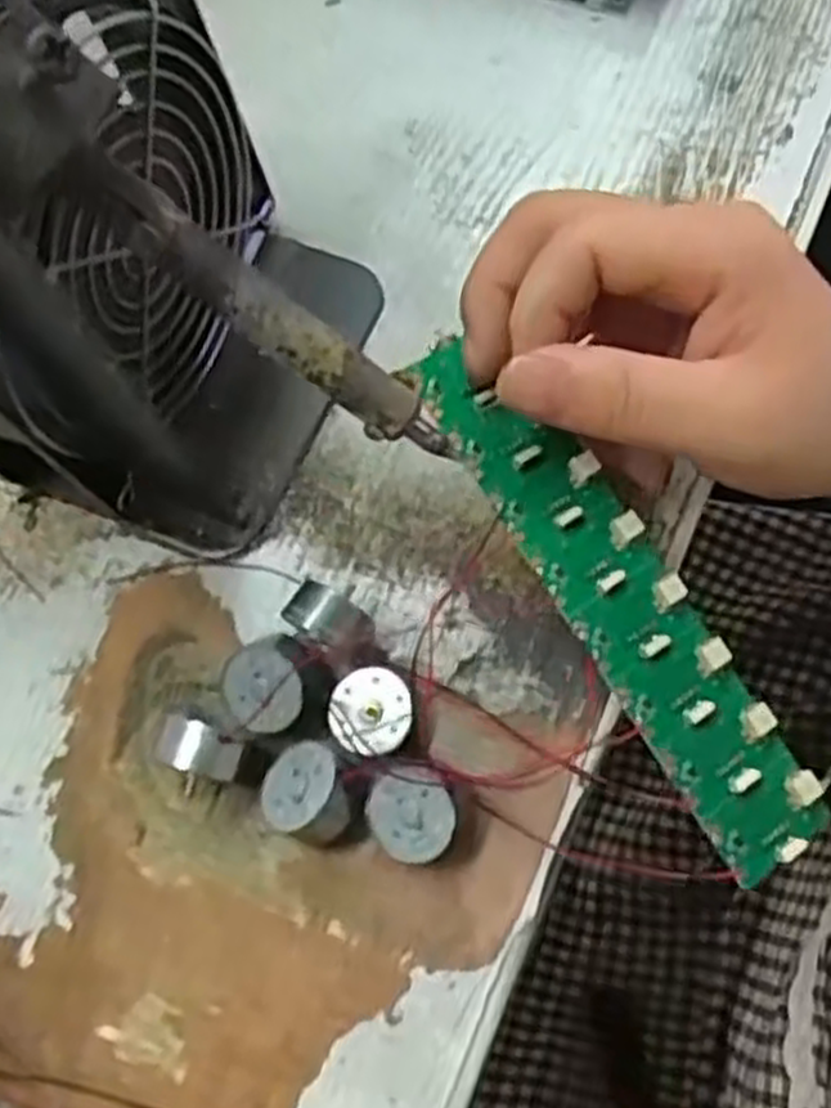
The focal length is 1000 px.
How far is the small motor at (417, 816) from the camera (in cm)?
26.1
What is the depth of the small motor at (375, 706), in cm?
27.4
